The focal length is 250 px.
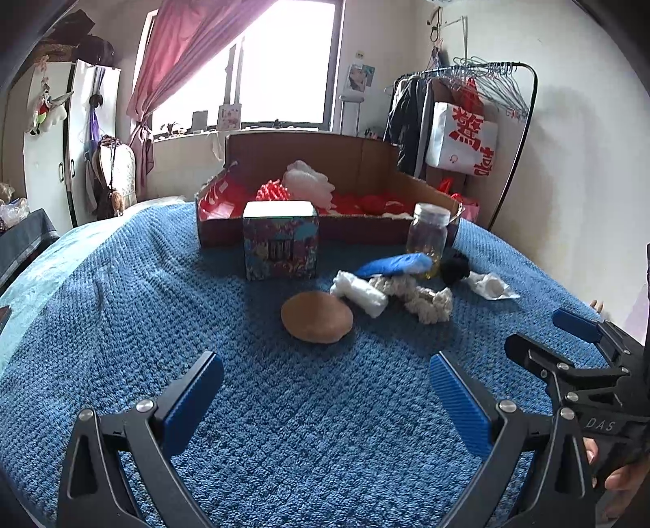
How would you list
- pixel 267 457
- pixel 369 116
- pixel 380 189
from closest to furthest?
1. pixel 267 457
2. pixel 380 189
3. pixel 369 116

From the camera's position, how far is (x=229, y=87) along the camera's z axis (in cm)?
143.2

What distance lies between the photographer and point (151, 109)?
1294 millimetres

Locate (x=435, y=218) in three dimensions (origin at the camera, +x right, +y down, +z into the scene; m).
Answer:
(0.113, -0.065, 0.235)

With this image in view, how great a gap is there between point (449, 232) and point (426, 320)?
193mm

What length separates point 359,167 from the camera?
1.650 feet

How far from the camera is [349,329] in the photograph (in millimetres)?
180

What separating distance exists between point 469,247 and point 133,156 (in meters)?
2.266

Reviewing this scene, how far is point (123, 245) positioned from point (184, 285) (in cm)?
17.1

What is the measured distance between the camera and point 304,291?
22.4cm

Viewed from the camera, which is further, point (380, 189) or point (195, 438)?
point (380, 189)

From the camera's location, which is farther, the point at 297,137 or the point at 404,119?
the point at 404,119

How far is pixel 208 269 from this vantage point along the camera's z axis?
238mm

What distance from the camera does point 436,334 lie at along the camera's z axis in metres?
0.187

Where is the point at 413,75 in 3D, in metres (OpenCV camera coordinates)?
(0.514, -1.214, 1.020)

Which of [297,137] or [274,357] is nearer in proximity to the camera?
[274,357]

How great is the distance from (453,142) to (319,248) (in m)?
0.999

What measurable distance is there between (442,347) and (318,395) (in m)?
0.104

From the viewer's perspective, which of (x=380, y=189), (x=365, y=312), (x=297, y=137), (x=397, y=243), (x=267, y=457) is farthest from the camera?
(x=380, y=189)

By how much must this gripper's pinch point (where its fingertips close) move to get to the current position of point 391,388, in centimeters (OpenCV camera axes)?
(4.1, 3.2, 1.1)

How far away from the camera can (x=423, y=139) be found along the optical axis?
98.1cm

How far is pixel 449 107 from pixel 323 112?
1.229m

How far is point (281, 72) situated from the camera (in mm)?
1457

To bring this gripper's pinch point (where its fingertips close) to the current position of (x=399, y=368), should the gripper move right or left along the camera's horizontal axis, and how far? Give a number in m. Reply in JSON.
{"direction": "right", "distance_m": 0.051}

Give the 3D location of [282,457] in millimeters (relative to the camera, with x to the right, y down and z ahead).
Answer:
(-22, 87, 100)

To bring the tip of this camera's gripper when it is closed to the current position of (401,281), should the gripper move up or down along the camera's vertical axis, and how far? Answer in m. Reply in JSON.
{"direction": "up", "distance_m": 0.035}

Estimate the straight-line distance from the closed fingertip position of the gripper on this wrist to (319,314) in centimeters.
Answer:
5.4
